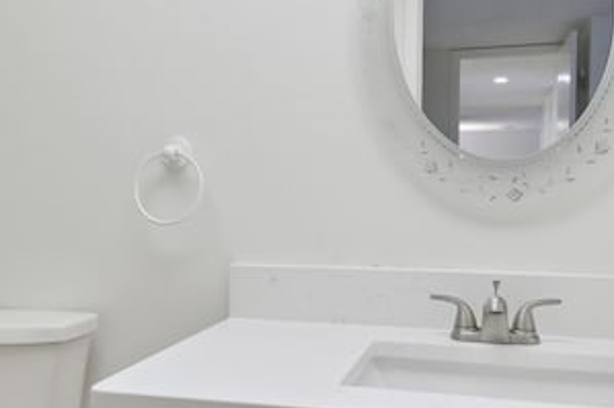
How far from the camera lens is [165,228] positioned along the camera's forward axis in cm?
160

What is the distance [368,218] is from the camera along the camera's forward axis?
1480mm

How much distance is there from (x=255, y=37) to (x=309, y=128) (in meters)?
0.23

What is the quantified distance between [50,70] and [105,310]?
1.90 ft

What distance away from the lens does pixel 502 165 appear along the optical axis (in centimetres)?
140

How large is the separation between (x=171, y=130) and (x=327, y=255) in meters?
0.45

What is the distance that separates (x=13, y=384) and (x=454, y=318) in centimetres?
93

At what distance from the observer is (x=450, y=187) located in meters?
1.43

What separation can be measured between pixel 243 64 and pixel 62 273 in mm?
650

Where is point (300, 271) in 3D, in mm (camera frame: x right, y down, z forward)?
(-14, 142, 1490)

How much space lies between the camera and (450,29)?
1.42 m

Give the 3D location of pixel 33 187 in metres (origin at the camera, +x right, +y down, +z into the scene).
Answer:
(-0.65, -0.04, 1.67)

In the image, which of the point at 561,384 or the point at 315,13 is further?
the point at 315,13

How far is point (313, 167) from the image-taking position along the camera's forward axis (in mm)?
1510

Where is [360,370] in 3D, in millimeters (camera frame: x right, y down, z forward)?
(88, 277, 1184)

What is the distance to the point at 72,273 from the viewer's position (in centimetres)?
166

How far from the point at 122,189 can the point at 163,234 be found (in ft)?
0.47

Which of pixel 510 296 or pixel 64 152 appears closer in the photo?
pixel 510 296

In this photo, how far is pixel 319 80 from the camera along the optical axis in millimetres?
1507

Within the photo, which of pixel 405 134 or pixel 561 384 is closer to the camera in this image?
pixel 561 384

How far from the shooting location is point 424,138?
4.72ft
